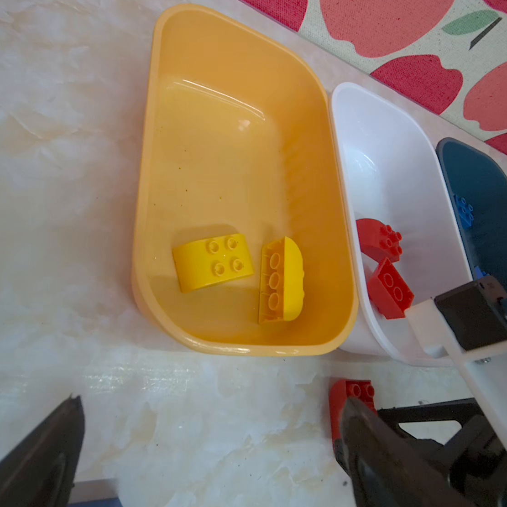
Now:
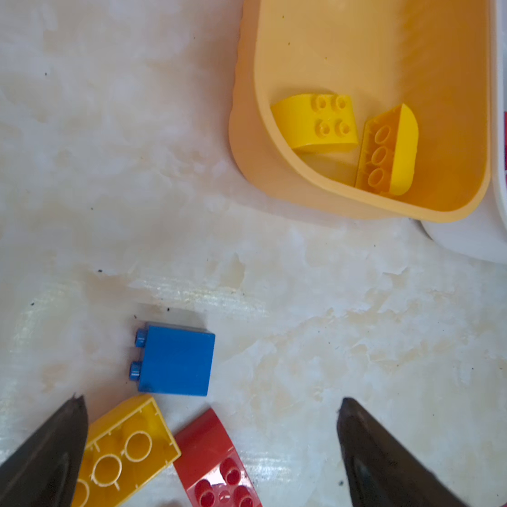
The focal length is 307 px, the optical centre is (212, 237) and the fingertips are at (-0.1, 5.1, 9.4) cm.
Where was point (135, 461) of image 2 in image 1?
out of view
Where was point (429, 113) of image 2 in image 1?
[310, 239]
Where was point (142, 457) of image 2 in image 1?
out of view
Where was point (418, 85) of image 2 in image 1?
[299, 213]
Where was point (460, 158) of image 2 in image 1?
[334, 282]
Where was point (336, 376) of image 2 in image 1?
out of view
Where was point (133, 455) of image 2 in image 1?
out of view
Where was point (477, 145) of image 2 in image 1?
[345, 271]
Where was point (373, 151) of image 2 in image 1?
[270, 275]
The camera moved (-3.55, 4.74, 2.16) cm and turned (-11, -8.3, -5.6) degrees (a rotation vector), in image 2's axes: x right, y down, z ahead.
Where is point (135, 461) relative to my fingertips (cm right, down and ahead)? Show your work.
Same point in image 1: out of view, so can't triangulate
Depth by eye ≈ 15.0 cm
Right of the camera ≈ -3.7 cm
Down from the camera ≈ 10.3 cm
From the fingertips = (right, down, depth) - fingertips = (-3.7, 10.3, 15.0) - (-0.1, 5.1, 9.4) = (-3.6, 5.2, 5.6) cm
Between the fingers? no
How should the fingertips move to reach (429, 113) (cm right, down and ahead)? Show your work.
Same point in image 1: (310, 239)
Lens distortion: small, but non-square pixels can throw off triangulation
Depth by eye ≈ 22.4 cm
Right of the camera ≈ 15.9 cm
Down from the camera ≈ -8.5 cm
From the fingertips = (right, down, depth) - fingertips = (15.9, -8.5, 22.4) - (-0.1, 5.1, 9.4) = (16.0, -13.6, 13.0) cm
Between the fingers? no
